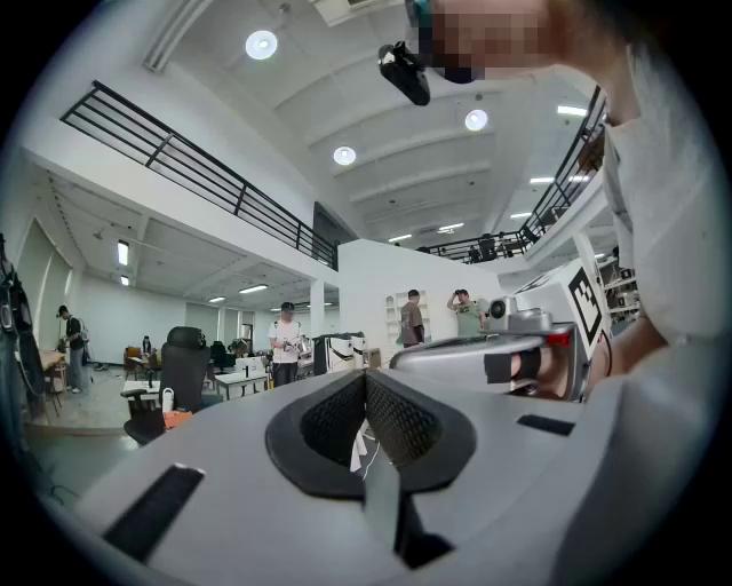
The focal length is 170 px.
distance camera pixel (443, 325)
Measure in metres. Roughly is fine.
~3.6 m
Estimate depth: pixel (205, 264). Measure in metres. Roughly is fine.
~2.7 m
Looking at this photo, is pixel (347, 150) or pixel (506, 264) farther from where the picture was taken?
pixel (506, 264)
